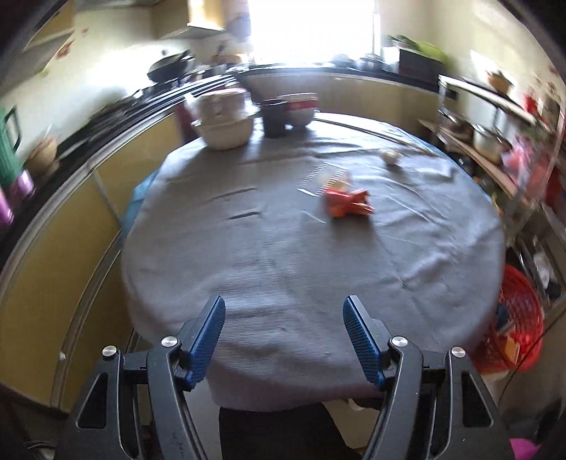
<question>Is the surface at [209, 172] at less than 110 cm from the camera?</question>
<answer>yes</answer>
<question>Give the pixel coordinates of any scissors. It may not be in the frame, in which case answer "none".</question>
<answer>none</answer>
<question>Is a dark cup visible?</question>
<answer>yes</answer>
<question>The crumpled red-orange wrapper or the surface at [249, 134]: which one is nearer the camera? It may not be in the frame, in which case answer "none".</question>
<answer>the crumpled red-orange wrapper</answer>
